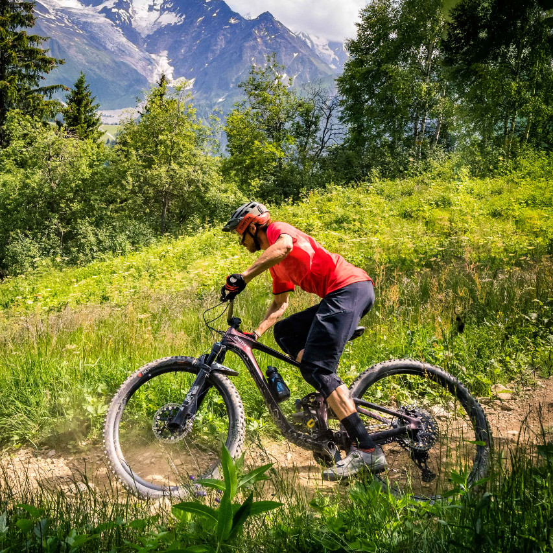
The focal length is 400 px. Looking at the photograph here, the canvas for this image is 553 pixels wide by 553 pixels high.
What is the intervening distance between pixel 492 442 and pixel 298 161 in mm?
35013

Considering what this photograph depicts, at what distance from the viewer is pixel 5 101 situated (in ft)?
96.2

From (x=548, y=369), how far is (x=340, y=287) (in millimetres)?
3040

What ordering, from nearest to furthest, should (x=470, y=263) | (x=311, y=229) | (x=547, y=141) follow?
(x=470, y=263)
(x=311, y=229)
(x=547, y=141)

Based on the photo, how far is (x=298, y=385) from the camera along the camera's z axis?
4461 mm

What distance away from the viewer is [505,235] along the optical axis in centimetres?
877

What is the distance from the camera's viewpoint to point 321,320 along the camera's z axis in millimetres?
3166

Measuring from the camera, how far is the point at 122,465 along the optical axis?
3131 millimetres

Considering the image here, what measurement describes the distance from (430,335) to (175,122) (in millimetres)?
29286

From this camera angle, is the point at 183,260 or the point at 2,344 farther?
the point at 183,260

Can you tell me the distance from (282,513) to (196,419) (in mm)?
2008

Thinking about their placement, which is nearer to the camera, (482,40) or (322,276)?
(482,40)

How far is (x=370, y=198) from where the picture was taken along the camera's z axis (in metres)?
16.6

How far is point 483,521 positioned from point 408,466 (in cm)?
187

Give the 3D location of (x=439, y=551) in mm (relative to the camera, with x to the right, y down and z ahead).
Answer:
(649, 1092, 1593)

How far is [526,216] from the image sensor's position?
10.3 m

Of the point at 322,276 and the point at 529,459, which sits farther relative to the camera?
the point at 322,276

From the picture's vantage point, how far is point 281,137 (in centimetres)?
3622

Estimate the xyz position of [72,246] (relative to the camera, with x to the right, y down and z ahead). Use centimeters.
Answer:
(-1446, -216, 2838)

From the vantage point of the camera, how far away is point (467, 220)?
413 inches

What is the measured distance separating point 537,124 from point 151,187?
25.1 meters

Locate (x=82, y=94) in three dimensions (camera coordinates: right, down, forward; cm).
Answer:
(-2019, -1891, 4175)

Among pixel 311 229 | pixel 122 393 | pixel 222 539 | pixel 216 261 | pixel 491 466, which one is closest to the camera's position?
pixel 222 539
